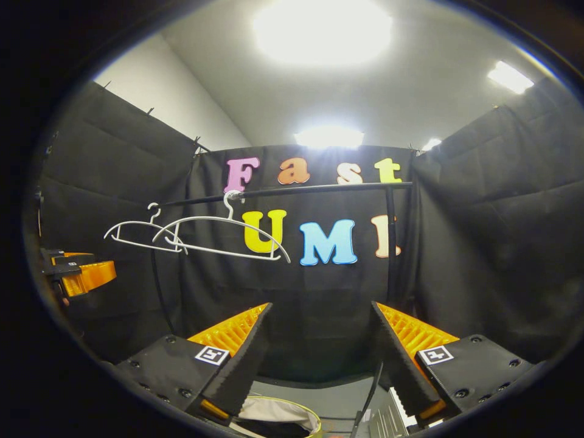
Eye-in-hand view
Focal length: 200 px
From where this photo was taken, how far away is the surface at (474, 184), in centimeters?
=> 61.0 cm
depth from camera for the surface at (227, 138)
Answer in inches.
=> 110.6 in
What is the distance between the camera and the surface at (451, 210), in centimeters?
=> 77.2 cm
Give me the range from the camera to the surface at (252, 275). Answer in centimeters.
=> 110.8 cm
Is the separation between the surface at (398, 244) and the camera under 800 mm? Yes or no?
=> no
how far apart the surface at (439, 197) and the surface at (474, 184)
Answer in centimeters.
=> 27.4 cm
